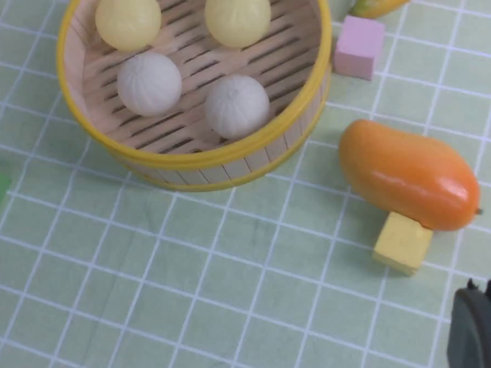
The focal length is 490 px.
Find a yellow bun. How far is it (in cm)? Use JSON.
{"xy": [127, 18], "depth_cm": 41.4}
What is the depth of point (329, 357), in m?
0.38
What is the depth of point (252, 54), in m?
0.43
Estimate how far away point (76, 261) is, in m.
0.43
